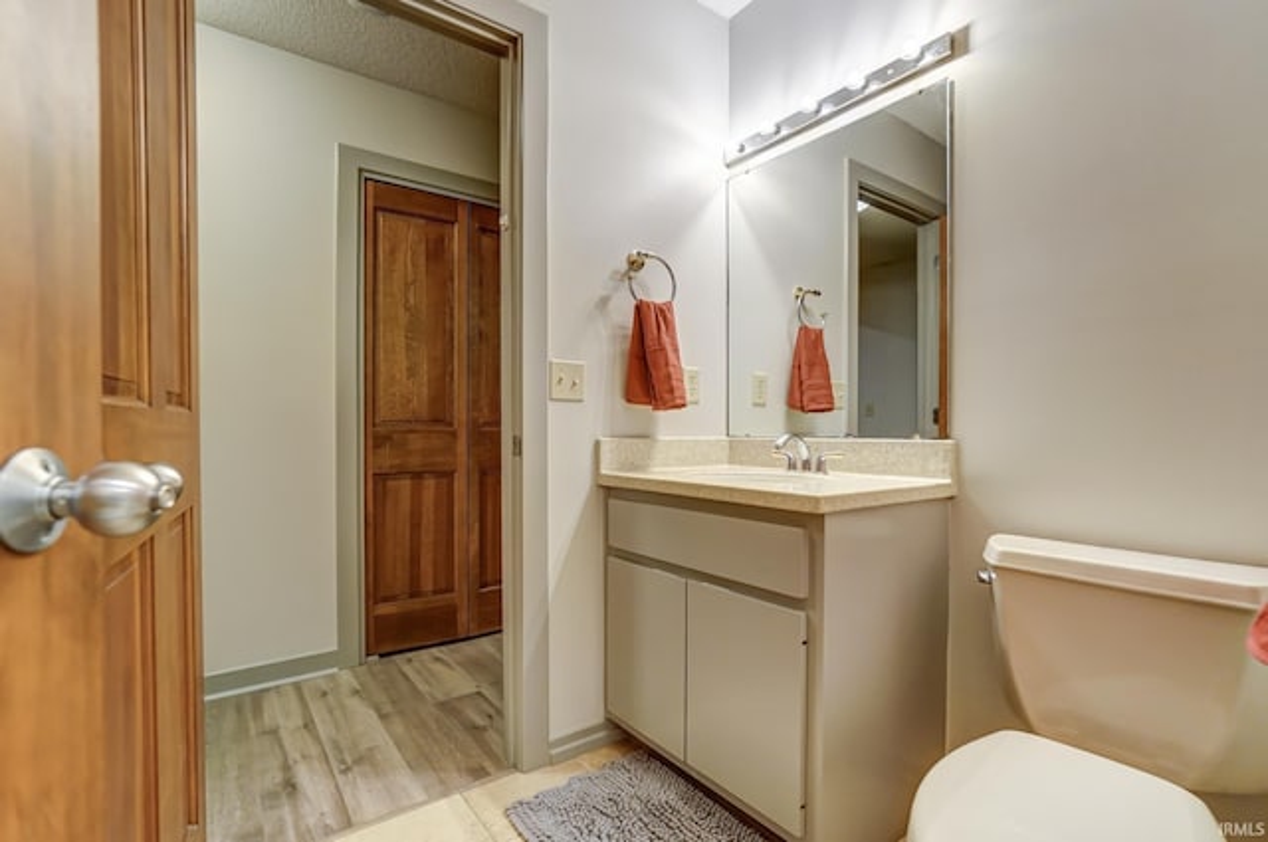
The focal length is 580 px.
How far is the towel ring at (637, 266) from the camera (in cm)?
181.7
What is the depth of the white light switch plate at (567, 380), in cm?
168.8
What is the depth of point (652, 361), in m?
1.77
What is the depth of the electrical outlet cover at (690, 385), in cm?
198.1
